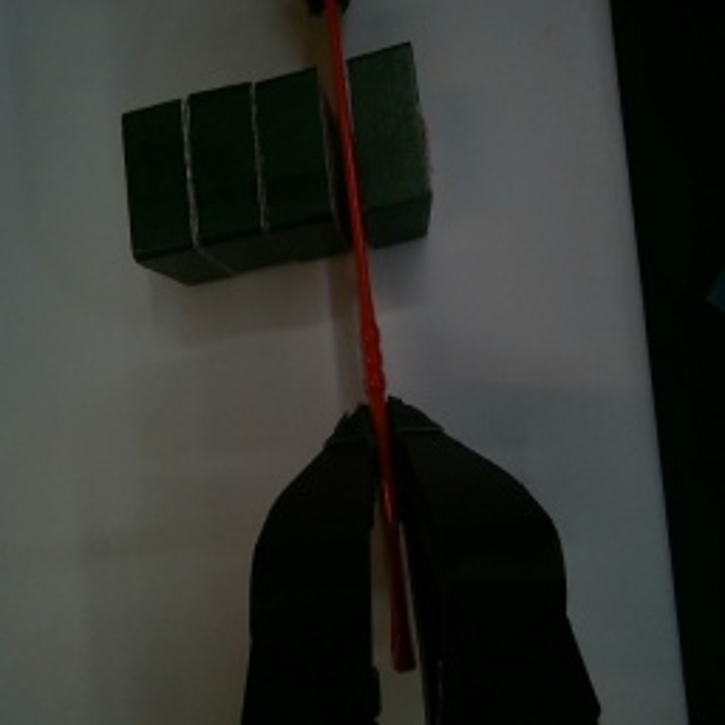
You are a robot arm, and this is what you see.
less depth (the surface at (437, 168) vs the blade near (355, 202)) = The blade near (355, 202).
